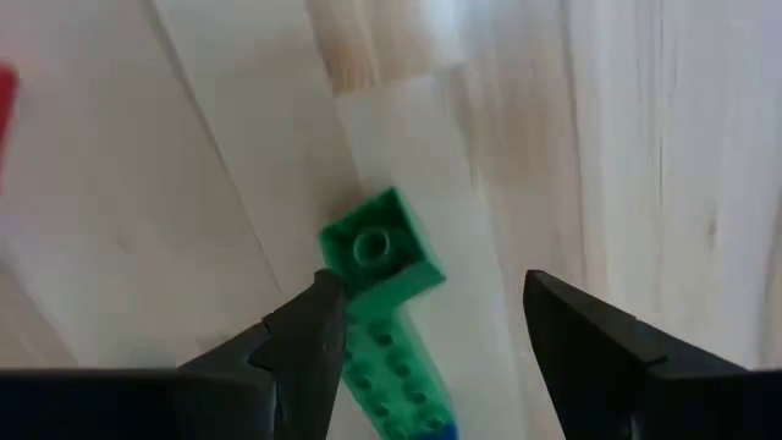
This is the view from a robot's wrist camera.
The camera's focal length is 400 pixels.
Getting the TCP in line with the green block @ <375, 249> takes 1.7 cm left and 0.3 cm up.
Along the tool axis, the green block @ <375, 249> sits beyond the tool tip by 2.0 cm.
